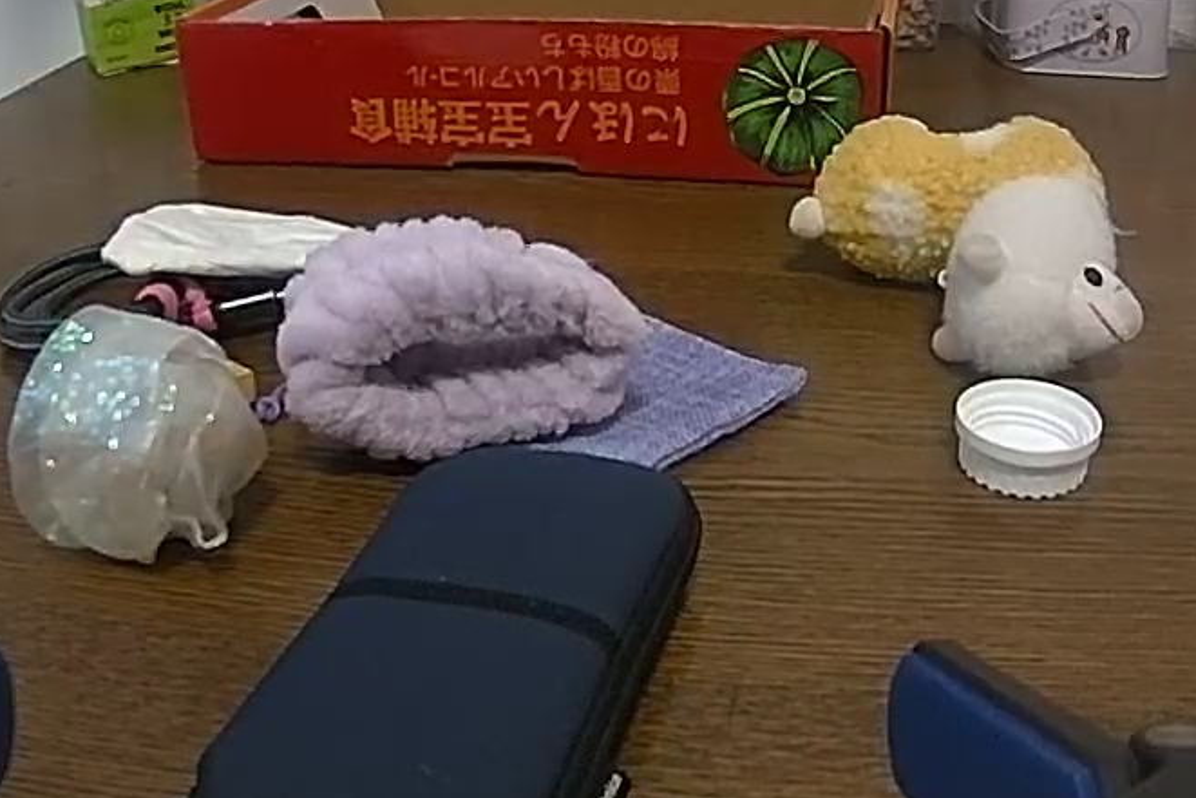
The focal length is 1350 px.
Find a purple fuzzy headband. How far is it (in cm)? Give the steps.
Position in the image: (426, 337)
Edge pixels: (280, 364), (630, 303)
Apparent span = sqrt((630 - 280)^2 + (364 - 303)^2) = 355 px
True span ≈ 9.7 cm
Distance = focal length * true span / apparent span = 1350 * 9.7 / 355 = 36.9 cm
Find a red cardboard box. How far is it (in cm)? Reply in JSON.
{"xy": [635, 60], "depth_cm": 56.5}
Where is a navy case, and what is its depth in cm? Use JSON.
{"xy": [415, 769], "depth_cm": 23.8}
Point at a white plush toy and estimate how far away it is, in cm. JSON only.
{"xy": [1039, 295], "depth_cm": 37.8}
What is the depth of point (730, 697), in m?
0.285
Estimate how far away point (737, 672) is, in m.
0.293
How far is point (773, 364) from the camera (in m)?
0.408
